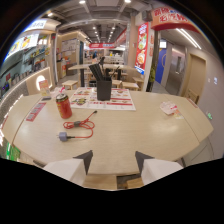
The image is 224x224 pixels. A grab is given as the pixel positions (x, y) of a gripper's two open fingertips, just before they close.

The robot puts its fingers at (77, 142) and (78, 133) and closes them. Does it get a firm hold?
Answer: No

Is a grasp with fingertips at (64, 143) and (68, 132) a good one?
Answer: Yes

